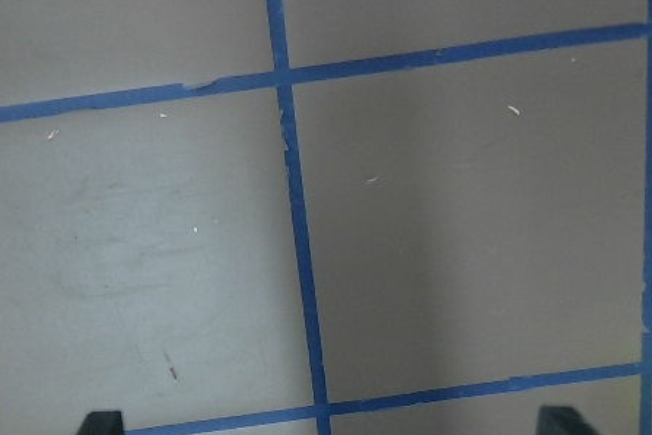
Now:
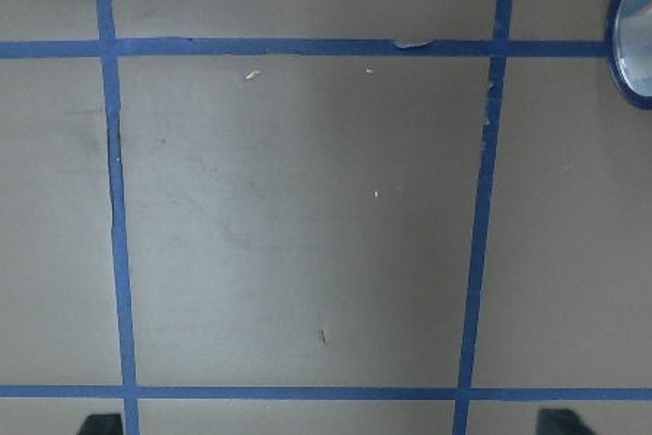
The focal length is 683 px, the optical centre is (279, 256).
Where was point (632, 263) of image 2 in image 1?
[456, 262]
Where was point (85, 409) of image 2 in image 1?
out of view
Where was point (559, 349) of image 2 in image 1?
[405, 354]
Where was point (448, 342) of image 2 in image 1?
[296, 362]
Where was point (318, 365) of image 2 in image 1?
[175, 402]
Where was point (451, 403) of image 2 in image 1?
[312, 421]
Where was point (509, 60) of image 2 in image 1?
[295, 87]
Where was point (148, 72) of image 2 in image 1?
out of view
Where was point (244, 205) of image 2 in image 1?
[71, 258]
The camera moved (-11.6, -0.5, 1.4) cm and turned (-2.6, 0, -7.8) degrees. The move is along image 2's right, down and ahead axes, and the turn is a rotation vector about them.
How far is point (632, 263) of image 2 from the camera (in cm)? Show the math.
Match in image 1: (456, 262)
Lens distortion: small
Corrected for the turn = (456, 262) rotated by (2.6, 0, 7.8) degrees = (456, 255)
Disparity in x = 456 - 632 = -176 px
Pixels from centre = 456 - 279 = 177 px
Depth = (focal length × move right - pixels from centre × move ahead) / disparity = (683 × (-11.6) - 177 × 1.4) / (-176) = (-7922.8 - 247.8) / (-176) = -8170.6 / (-176) = 46.4 cm
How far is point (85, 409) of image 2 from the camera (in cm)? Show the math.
Match in image 1: out of view, so can't triangulate
Depth by eye ≈ 49.4 cm
